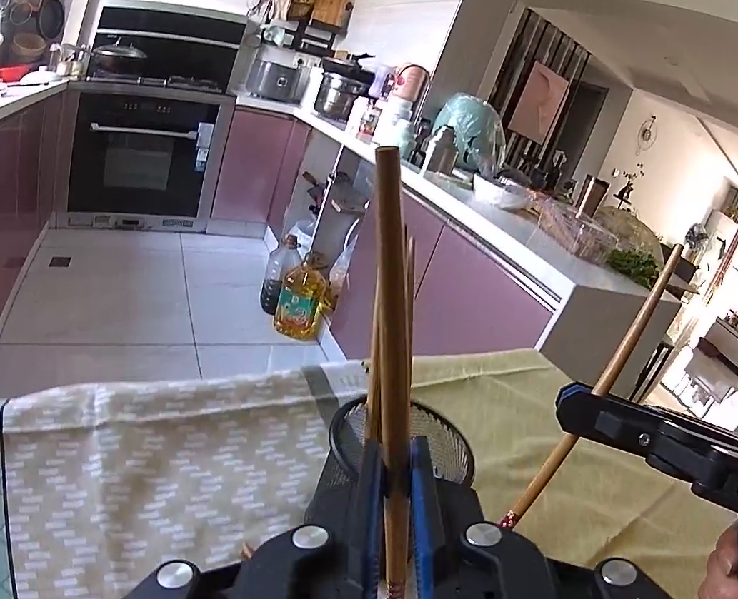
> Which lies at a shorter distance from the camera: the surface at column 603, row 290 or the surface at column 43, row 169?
the surface at column 603, row 290
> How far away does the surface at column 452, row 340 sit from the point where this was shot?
3.5 ft
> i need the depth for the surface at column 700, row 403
11.5 ft
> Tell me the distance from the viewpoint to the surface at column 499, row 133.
5.5 ft
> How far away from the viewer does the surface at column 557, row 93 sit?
11.1 ft
